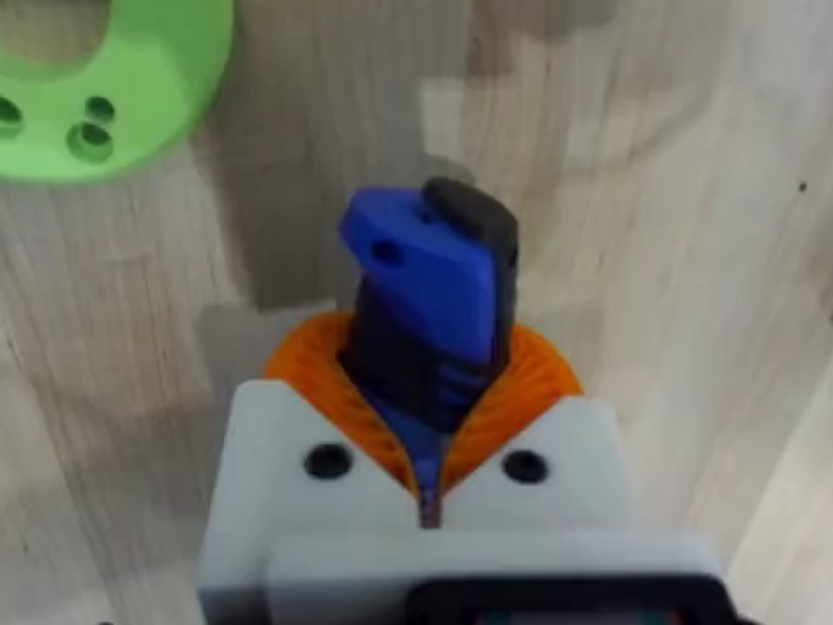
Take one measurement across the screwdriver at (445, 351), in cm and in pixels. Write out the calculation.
Physical size ~ 4.5 cm
Endpoints: (344, 351), (507, 351)
Size in the image = 507 - 344 = 163 px
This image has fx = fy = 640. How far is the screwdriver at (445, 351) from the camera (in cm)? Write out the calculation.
Distance from the camera = focal length * physical size / size in the image = 640 * 4.5 / 163 = 17.7 cm
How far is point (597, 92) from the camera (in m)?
0.197
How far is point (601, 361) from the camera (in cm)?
25.7
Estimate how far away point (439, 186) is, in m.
0.167
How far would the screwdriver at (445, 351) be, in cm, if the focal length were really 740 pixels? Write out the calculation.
Distance from the camera = focal length * physical size / size in the image = 740 * 4.5 / 163 = 20.4 cm
